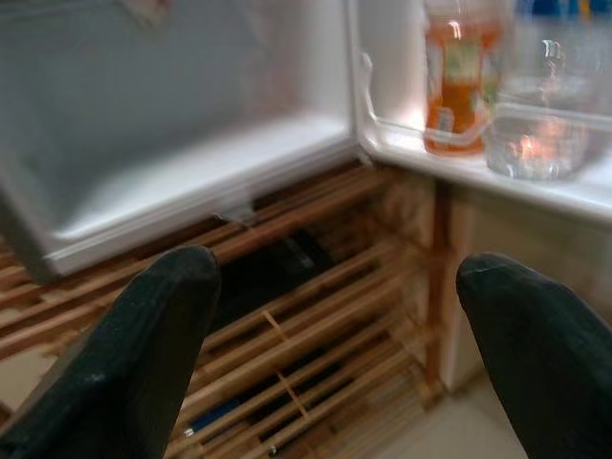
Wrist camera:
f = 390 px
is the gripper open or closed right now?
the gripper is open.
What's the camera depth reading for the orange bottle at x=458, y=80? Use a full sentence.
Along the camera's viewing axis, the orange bottle at x=458, y=80 is 285 mm out.
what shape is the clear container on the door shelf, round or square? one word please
round
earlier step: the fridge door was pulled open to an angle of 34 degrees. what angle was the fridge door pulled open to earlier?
it was pulled open to 34 degrees.
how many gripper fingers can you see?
there are two gripper fingers in view.
